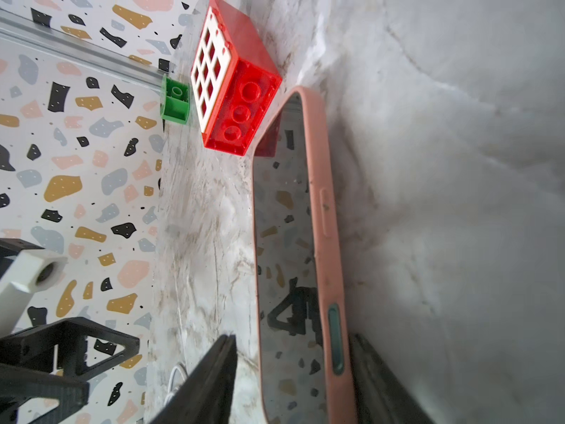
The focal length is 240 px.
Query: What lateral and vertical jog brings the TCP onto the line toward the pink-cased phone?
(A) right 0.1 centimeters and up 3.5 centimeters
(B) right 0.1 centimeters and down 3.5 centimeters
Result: (B) right 0.1 centimeters and down 3.5 centimeters
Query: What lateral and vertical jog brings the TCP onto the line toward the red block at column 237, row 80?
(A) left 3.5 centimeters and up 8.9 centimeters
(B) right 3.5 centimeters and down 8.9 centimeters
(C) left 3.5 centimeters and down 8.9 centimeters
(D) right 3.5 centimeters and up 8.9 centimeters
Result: (A) left 3.5 centimeters and up 8.9 centimeters
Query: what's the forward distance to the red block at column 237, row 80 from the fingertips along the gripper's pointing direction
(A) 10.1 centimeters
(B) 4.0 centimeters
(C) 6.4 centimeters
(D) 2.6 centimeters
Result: (A) 10.1 centimeters
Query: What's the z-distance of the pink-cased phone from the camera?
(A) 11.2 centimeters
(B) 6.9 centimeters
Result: (A) 11.2 centimeters
